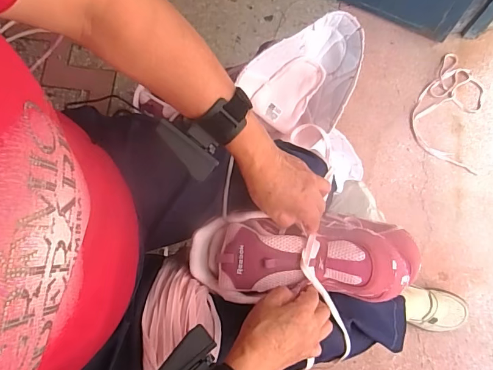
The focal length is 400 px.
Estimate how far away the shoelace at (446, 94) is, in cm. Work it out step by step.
Edges: (453, 53), (443, 161)
Real span ≈ 26.3 cm
Apparent span = √((453 − 443)² + (161 − 53)²) = 108 px
Depth = focal length × real span / apparent span = 400 × 26.3 / 108 = 97.4 cm
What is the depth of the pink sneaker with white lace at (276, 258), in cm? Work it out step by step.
Edges: (189, 256), (420, 256)
Real span ≈ 29.6 cm
Apparent span = 420 − 189 = 231 px
Depth = focal length × real span / apparent span = 400 × 29.6 / 231 = 51.3 cm
